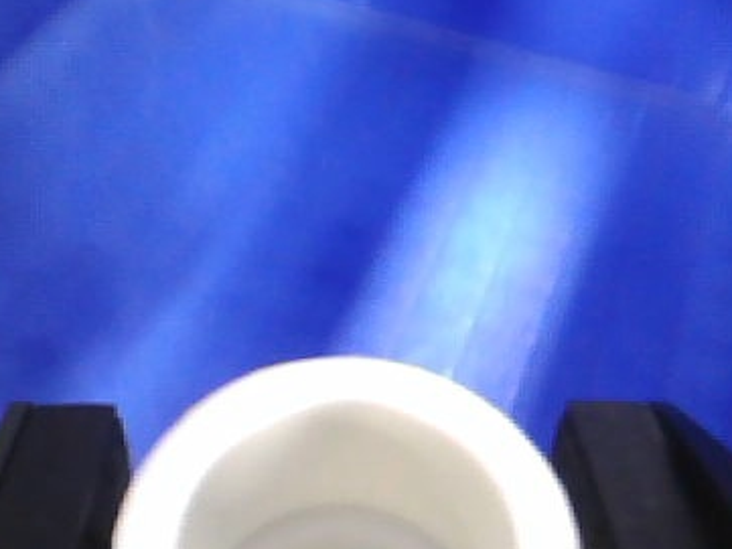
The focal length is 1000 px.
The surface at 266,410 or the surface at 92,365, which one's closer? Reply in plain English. That would be the surface at 266,410.
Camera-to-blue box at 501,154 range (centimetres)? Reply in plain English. It's 36.3 centimetres away.
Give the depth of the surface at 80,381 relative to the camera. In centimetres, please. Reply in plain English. That's 30.6 centimetres.
